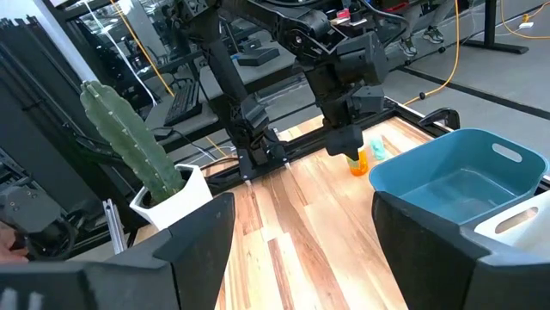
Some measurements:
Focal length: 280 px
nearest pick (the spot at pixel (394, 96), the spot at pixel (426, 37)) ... The spot at pixel (394, 96)
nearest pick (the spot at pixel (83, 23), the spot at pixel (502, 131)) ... The spot at pixel (502, 131)
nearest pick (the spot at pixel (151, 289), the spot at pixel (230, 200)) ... The spot at pixel (151, 289)
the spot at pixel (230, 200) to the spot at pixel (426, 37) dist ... 3.8m
